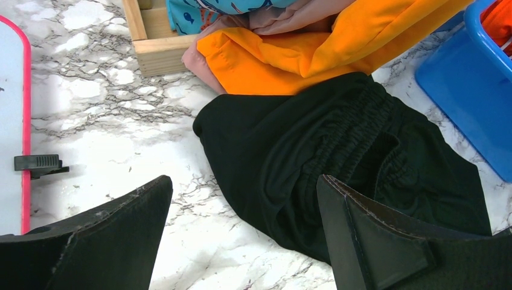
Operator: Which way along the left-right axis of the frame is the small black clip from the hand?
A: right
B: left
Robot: B
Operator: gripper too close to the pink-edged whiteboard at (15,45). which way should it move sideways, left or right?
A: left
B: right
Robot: B
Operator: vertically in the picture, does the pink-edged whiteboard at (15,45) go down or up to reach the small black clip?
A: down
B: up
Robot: A
